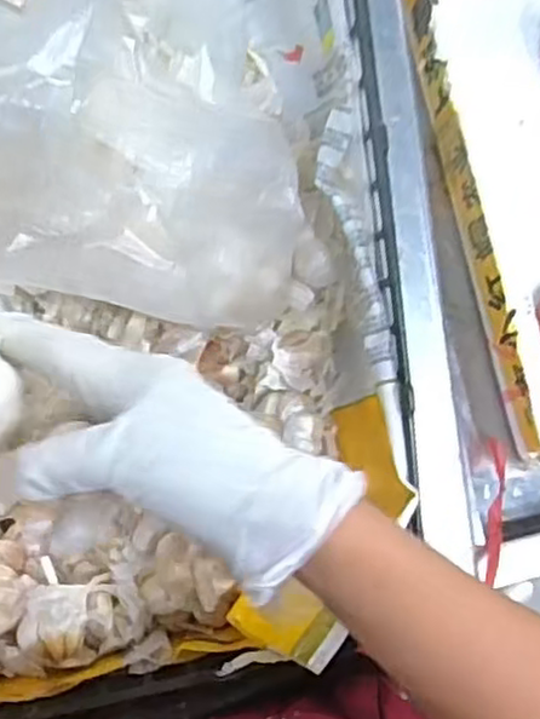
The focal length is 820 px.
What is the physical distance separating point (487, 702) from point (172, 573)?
202 mm

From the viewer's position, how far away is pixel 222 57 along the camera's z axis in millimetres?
559

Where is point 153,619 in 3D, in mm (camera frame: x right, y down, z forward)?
(-72, 160, 480)

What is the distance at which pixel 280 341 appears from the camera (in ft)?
1.666

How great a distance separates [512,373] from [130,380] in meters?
0.398

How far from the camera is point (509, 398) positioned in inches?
26.84

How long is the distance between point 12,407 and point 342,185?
0.745ft

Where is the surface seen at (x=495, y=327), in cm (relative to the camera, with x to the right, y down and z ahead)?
(17.7, -1.9, 66.8)

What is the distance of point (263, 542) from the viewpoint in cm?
30.9

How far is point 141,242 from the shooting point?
338mm

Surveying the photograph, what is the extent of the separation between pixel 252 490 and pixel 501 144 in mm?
521

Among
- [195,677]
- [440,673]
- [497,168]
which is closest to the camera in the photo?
[440,673]

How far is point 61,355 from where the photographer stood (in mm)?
355

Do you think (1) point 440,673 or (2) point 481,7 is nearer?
(1) point 440,673

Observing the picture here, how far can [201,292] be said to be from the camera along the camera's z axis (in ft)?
1.339

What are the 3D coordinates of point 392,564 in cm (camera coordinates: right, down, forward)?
(4.9, 8.2, 31.7)

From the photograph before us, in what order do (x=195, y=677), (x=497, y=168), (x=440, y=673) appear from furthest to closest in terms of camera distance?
(x=497, y=168)
(x=195, y=677)
(x=440, y=673)

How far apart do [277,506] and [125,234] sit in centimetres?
12.1

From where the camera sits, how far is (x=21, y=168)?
0.991 ft

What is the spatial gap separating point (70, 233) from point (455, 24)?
0.548 m

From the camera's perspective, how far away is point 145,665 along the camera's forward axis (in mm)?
442
